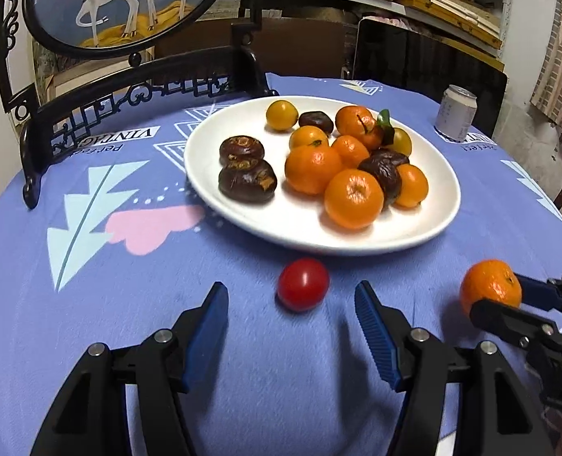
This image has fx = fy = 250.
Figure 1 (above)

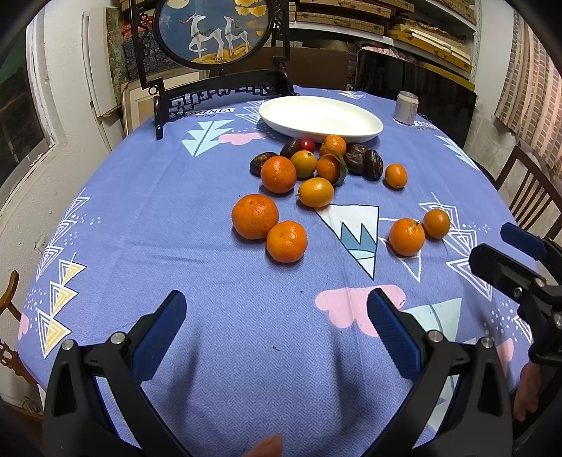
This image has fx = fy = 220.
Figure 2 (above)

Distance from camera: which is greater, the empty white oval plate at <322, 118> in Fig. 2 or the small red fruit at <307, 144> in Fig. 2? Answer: empty white oval plate
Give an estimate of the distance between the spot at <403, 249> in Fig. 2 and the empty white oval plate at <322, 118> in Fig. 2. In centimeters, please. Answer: 36.5
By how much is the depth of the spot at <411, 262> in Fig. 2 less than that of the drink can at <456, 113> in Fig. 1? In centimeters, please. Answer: 10.5
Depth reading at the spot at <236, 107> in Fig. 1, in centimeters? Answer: 26.4
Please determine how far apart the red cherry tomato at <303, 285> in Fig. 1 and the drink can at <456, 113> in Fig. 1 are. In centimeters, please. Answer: 39.1
